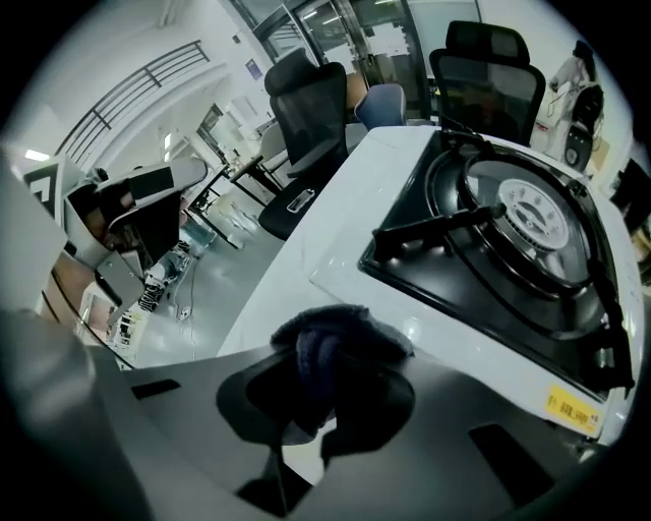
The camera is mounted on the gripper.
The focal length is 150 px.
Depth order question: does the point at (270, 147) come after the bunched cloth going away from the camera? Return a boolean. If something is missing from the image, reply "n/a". True
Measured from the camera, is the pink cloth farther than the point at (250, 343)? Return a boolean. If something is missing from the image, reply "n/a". n/a
